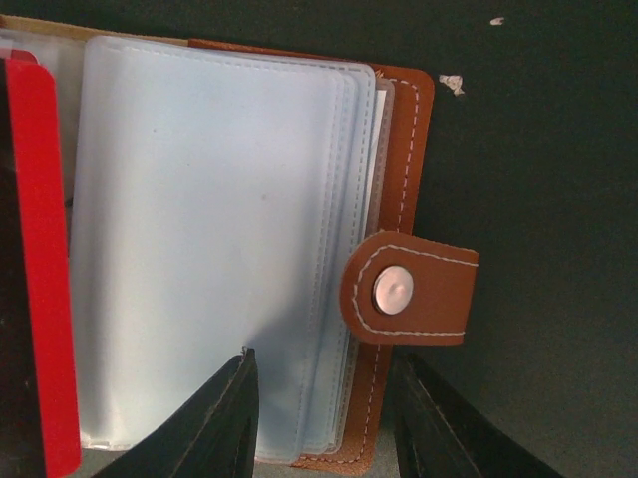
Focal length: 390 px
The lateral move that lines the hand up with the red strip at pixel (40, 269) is 6 cm left.
